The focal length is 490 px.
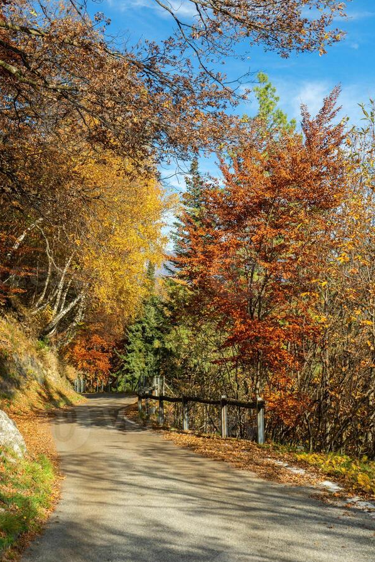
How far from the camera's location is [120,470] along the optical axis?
9.48 m

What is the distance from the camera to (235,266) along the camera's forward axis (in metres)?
15.2

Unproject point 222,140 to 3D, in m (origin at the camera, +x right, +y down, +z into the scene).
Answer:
(0.58, -2.34, 8.21)

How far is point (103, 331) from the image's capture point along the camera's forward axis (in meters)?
42.2

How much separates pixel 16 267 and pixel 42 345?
687 centimetres

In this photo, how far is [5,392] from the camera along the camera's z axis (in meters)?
18.9

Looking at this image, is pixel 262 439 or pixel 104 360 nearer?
pixel 262 439

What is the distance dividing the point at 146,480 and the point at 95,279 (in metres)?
6.56

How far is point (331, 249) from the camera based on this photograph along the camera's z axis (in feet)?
42.4

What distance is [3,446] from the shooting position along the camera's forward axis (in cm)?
809

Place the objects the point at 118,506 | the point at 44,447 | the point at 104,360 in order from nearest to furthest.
the point at 118,506 → the point at 44,447 → the point at 104,360

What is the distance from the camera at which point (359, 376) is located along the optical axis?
12.1 meters

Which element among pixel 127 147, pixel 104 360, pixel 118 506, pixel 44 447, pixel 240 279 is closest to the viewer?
pixel 118 506

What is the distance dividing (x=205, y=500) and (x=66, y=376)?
2980 centimetres

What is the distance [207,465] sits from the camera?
987cm

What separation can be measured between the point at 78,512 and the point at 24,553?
1.61 meters

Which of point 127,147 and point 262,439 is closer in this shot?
point 127,147

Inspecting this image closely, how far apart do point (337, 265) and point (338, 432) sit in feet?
13.9

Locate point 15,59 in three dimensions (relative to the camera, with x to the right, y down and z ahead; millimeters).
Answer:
(-2843, -3663, 8112)

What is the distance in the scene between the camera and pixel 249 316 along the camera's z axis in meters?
13.3

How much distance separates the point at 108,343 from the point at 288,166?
131 feet

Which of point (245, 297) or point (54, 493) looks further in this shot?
point (245, 297)

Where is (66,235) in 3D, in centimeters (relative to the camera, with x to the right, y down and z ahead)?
(-224, -85, 910)
